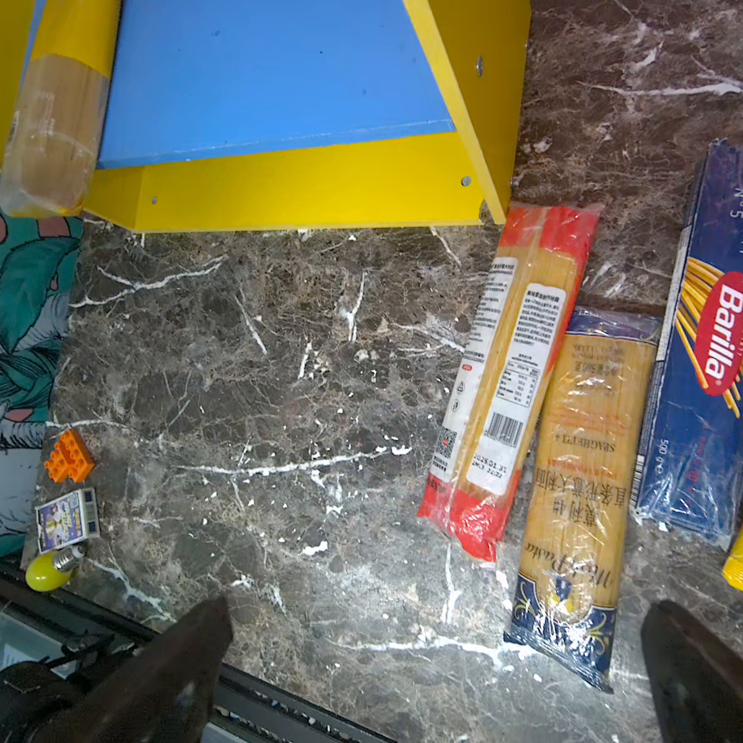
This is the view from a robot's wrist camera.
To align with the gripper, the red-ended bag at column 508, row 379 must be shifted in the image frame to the left.
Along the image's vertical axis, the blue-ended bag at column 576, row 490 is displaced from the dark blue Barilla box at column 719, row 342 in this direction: down.
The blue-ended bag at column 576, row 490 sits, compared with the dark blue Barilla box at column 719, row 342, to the left in the photo.
